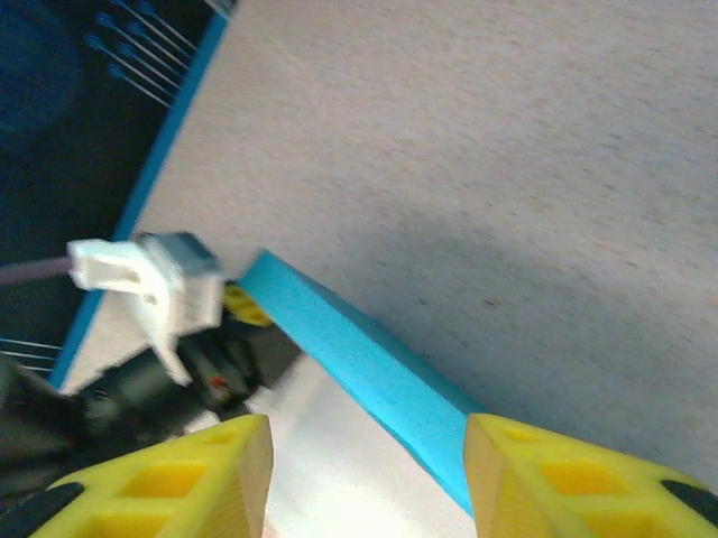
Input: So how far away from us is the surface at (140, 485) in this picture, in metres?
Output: Looks like 0.069 metres.
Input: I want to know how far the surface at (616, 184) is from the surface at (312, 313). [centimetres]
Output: My estimate is 22.5 centimetres.
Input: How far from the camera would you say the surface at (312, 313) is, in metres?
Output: Looks like 0.235 metres.
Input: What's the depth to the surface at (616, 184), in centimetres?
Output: It's roughly 29.7 centimetres from the lens.
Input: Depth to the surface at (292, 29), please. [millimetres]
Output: The surface at (292, 29) sits about 585 millimetres away.
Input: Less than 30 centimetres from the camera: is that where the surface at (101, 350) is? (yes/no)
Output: no
